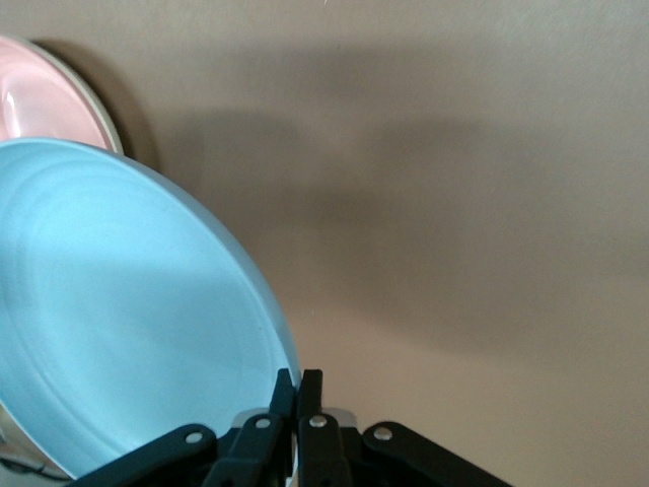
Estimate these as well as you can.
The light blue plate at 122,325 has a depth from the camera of 19.7 cm.
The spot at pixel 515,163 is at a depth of 27.9 cm.
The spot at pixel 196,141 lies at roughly 35.3 cm from the camera.
